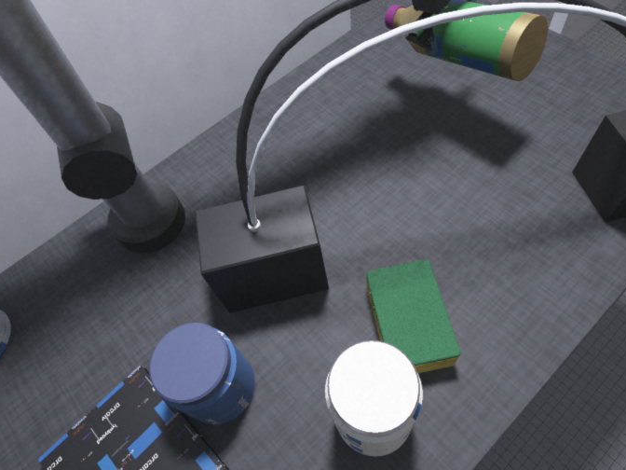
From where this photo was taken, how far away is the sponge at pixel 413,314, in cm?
47.2 cm
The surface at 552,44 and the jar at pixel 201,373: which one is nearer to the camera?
the jar at pixel 201,373
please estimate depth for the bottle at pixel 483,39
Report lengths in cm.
49.5 cm
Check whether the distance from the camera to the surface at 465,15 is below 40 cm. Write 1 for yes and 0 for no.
1
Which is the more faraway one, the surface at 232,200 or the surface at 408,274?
the surface at 232,200
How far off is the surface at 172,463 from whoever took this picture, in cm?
45.1 cm
